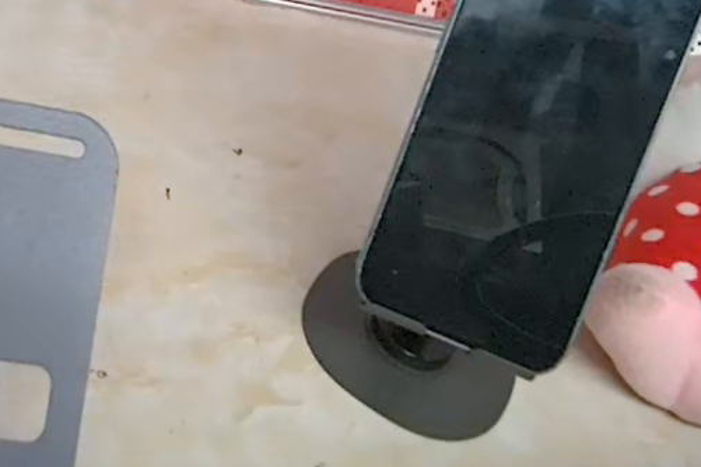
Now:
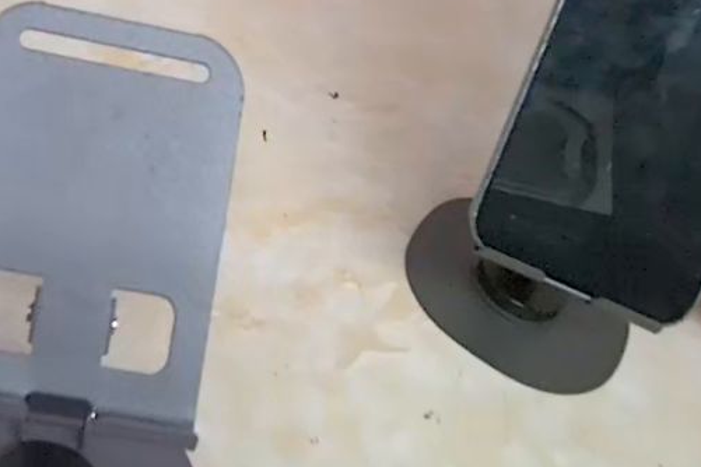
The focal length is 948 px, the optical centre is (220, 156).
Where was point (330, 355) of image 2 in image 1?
[225, 410]
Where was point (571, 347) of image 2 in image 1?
[459, 394]
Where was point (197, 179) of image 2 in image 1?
[73, 251]
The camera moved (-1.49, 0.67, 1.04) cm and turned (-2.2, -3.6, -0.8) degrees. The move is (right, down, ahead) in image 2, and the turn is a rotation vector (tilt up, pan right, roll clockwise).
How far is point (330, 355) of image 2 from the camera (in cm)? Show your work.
In image 1: (225, 410)
Lens distortion: small, but non-square pixels can throw off triangulation
Depth ~ 30.7 cm
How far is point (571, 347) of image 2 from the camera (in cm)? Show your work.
In image 1: (459, 394)
Lens distortion: small, but non-square pixels can throw off triangulation
Depth ~ 33.4 cm
